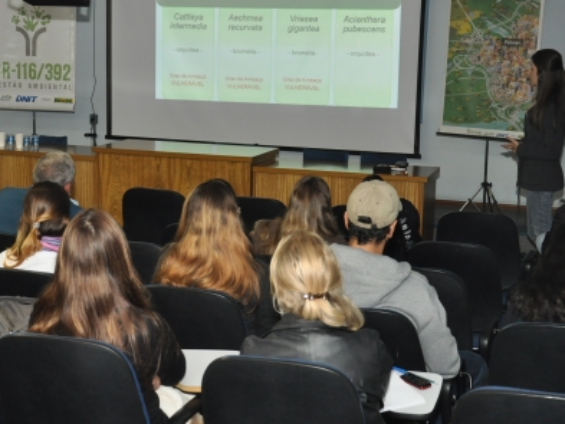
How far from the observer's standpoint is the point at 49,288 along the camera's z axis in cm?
253

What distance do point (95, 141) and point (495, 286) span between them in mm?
5885

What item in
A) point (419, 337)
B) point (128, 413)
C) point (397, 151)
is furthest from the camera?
point (397, 151)

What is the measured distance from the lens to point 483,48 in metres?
7.78

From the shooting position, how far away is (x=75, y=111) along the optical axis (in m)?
9.13

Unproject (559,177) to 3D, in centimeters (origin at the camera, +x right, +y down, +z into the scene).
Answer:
(186, -23, 600)

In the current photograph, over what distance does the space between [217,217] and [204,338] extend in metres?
0.49

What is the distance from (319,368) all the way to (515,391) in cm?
45

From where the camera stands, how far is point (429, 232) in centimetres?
658

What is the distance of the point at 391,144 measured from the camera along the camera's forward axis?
7834 millimetres

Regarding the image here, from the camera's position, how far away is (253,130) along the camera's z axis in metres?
8.13

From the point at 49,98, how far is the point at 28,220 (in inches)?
229

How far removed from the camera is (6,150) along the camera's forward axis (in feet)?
23.0

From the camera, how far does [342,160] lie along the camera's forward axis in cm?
674

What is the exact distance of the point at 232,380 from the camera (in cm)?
222

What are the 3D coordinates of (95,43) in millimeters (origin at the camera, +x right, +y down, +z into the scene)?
(-1916, -1726, 8901)

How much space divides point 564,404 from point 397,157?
5105 mm

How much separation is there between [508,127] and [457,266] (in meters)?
4.07

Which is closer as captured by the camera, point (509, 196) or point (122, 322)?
point (122, 322)

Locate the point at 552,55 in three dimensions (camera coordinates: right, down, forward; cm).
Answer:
(179, -104, 593)

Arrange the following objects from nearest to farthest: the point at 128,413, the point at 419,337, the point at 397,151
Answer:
the point at 128,413 < the point at 419,337 < the point at 397,151

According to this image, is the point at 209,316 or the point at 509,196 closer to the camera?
the point at 209,316

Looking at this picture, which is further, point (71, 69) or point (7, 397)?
point (71, 69)
